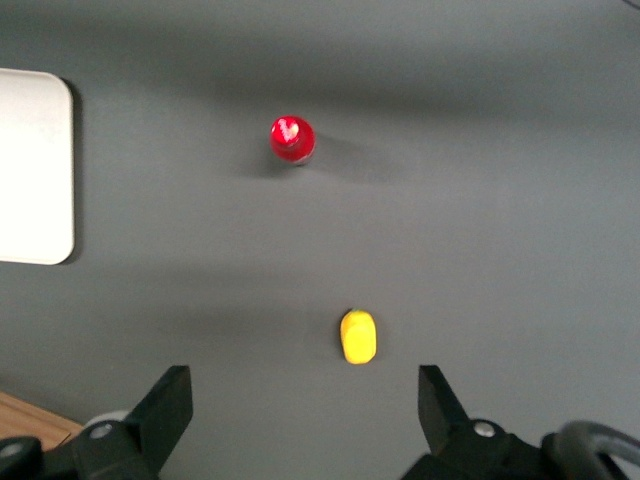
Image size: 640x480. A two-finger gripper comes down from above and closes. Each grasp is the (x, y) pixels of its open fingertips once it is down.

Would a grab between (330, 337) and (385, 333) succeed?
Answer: Yes

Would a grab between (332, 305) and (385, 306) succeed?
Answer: No

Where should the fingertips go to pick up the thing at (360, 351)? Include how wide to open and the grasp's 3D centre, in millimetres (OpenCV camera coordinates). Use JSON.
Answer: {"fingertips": [[334, 333], [380, 332]], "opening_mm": 69, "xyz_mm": [49, 138, 575]}

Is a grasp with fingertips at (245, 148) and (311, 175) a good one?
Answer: No

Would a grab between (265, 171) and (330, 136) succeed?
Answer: No

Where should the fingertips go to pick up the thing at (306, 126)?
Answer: [[252, 130], [322, 145]]

